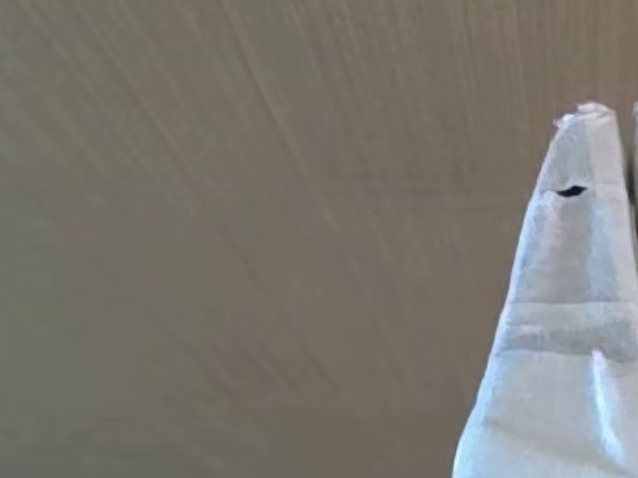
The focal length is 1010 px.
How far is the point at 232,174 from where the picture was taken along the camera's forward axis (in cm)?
34.7

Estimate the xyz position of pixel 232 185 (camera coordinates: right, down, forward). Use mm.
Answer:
(-27, -18, 354)

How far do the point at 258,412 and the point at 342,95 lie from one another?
32.8 centimetres

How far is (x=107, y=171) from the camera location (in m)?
0.358

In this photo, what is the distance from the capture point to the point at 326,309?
44.2 centimetres

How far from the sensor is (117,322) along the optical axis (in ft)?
1.597

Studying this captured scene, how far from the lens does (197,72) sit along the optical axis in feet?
0.965

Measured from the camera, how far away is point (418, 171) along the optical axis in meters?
0.326

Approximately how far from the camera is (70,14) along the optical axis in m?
0.280

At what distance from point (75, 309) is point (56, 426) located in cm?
20.0

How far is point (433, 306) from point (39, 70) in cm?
18.8

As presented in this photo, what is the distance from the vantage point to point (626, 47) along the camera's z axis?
247 millimetres

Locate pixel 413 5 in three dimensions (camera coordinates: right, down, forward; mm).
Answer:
(24, -58, 250)

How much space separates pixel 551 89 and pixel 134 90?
0.121 m

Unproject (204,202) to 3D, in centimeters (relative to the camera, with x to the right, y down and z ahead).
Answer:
(-3.8, -1.3, 36.7)

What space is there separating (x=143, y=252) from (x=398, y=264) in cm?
9.8

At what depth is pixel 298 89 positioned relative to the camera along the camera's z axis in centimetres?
29.4
